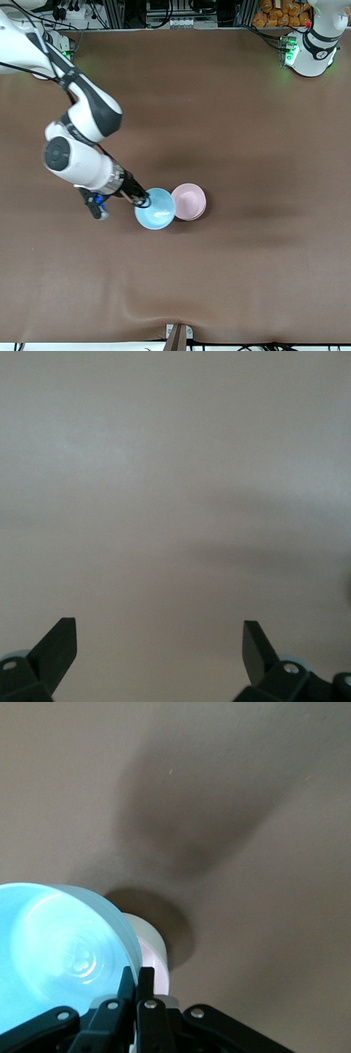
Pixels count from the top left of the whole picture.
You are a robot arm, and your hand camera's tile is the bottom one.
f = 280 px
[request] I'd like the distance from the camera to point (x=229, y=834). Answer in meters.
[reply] 0.254 meters.
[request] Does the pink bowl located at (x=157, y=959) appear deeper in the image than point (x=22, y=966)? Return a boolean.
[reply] True
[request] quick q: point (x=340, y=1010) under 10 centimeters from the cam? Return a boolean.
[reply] False
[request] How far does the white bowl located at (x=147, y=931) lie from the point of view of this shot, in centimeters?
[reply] 28.3 centimeters.
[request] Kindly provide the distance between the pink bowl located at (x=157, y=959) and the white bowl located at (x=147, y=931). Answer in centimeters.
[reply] 3.6 centimeters.
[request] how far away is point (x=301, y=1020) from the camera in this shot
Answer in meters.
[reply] 0.328 meters.
